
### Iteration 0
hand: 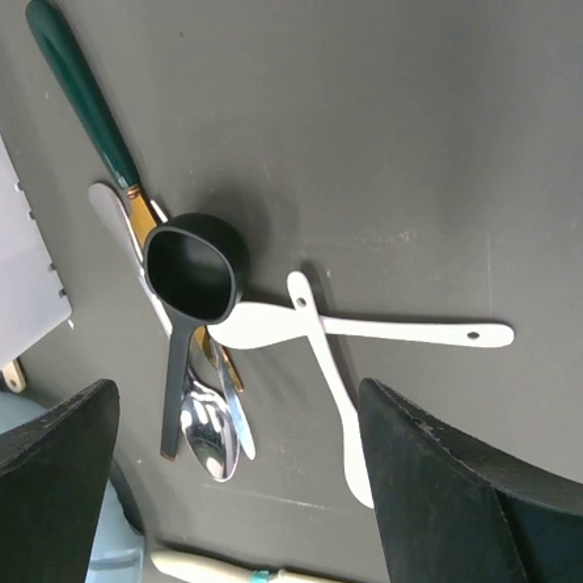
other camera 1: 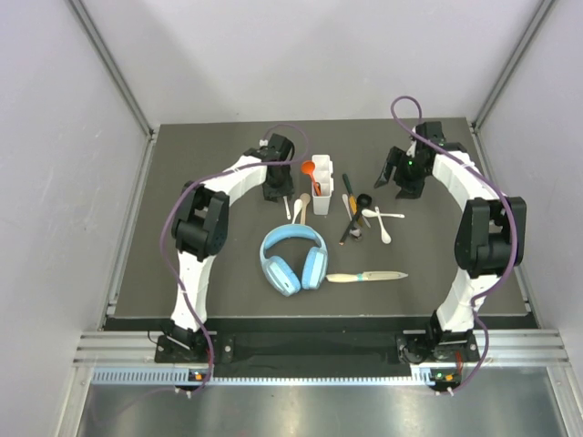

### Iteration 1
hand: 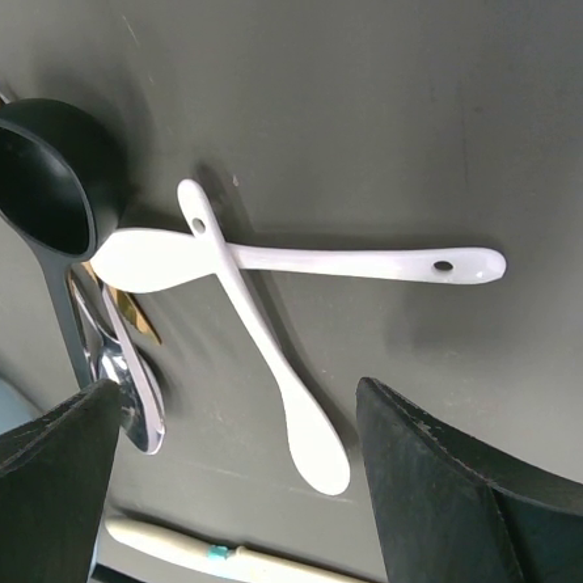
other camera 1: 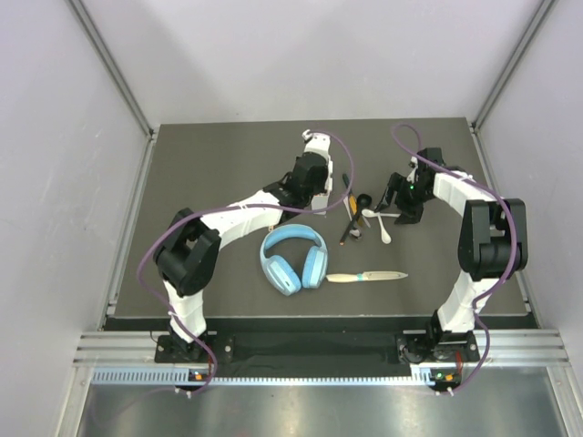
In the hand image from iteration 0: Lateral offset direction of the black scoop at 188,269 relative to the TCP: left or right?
left

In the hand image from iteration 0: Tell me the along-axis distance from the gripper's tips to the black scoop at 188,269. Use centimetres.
around 8.4cm

